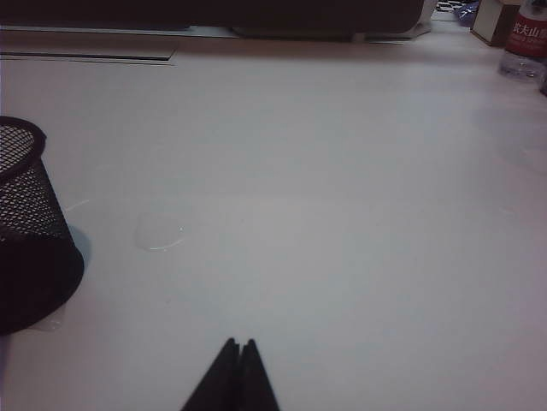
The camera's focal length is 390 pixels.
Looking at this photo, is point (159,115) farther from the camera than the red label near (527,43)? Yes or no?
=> no
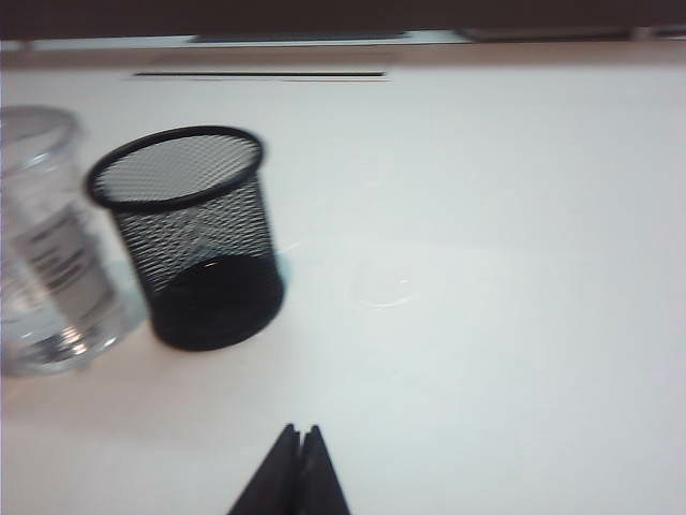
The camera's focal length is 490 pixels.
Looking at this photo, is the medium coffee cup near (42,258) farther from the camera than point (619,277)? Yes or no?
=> no
